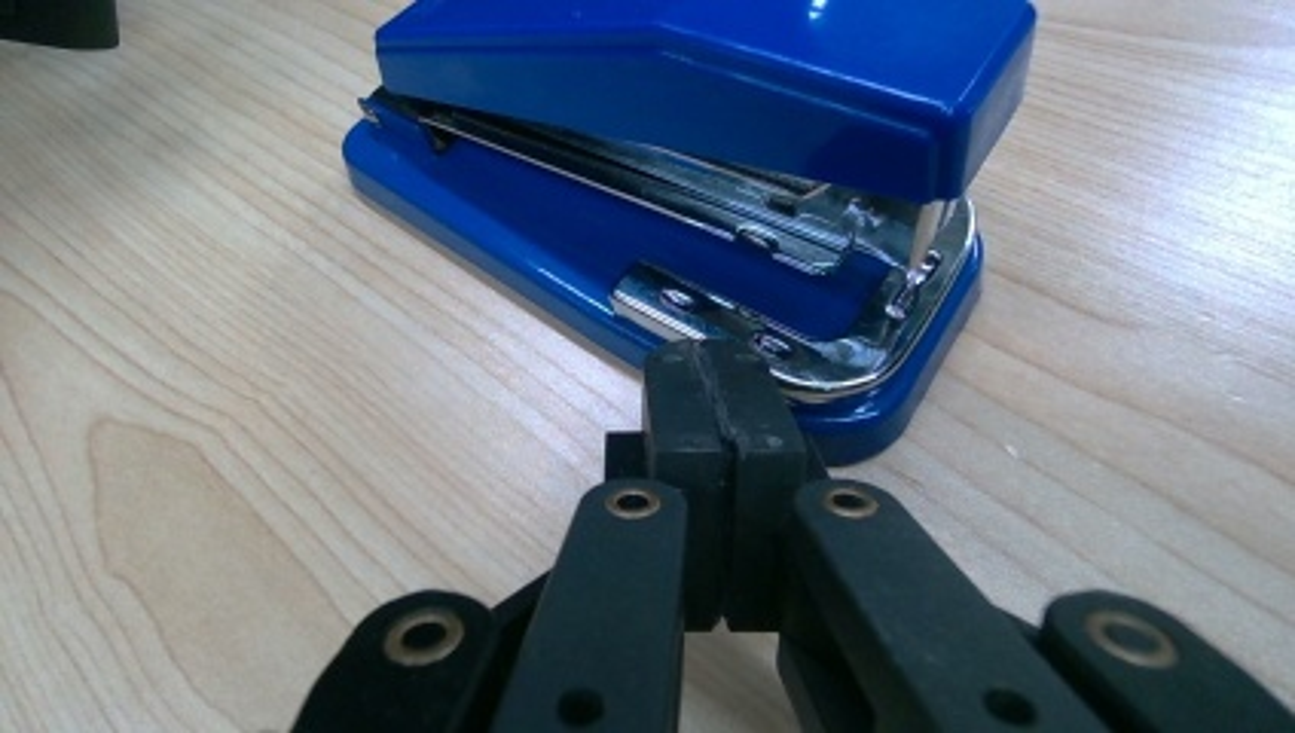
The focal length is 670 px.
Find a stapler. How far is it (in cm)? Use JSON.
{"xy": [704, 236], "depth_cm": 12.1}
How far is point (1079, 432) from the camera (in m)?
0.106
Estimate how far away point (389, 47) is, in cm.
12.7
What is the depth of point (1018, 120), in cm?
14.4
